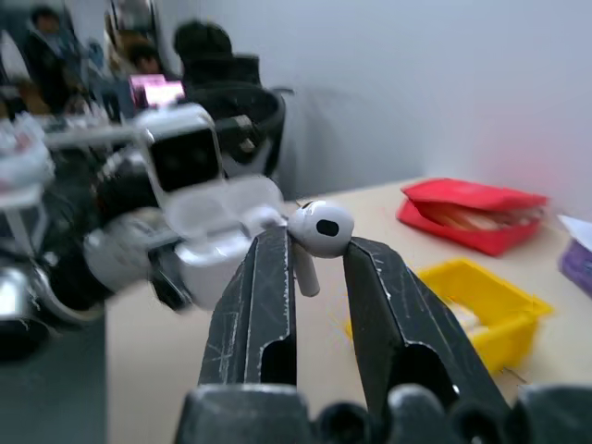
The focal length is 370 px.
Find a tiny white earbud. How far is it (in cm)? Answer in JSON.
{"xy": [321, 226], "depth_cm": 9.7}
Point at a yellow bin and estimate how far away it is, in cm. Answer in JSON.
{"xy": [467, 281], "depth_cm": 43.0}
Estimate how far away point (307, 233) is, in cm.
9.7
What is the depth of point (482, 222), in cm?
58.6
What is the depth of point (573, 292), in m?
0.485
